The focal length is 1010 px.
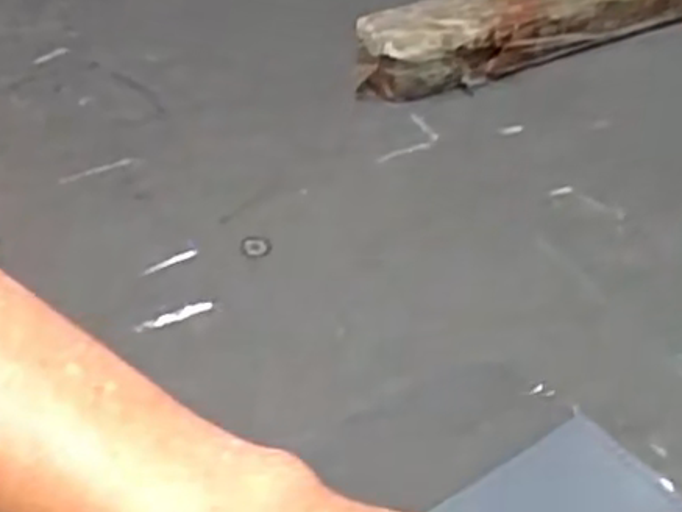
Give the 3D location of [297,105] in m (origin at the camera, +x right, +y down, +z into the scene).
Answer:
(-0.021, -0.072, 0.484)

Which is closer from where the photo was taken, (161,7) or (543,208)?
(543,208)

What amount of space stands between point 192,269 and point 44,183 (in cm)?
9.1

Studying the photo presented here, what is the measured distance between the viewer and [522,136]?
1.536 ft

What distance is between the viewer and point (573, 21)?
50.9 centimetres

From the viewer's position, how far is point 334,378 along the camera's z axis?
0.345 metres

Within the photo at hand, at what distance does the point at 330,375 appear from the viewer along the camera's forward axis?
1.136 feet

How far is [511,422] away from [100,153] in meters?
0.227

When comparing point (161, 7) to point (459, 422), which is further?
point (161, 7)

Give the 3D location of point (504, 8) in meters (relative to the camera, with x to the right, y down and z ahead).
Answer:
(0.080, -0.121, 0.495)

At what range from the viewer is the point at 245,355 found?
0.353 meters

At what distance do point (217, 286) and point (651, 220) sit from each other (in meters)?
0.185

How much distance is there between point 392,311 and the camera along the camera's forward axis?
37.0 cm

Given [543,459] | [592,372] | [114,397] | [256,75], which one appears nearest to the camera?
[114,397]

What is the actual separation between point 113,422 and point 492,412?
0.136 m

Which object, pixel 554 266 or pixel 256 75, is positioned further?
pixel 256 75

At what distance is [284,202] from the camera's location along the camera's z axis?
42.7cm

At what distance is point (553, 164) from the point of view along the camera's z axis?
1.481ft

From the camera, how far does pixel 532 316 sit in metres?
0.373

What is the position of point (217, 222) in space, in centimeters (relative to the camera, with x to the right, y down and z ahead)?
(-5.0, -1.3, 41.0)

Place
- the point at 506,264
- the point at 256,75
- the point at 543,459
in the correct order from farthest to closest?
the point at 256,75 → the point at 506,264 → the point at 543,459

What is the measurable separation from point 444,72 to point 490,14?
0.123 ft

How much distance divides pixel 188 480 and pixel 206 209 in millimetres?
189
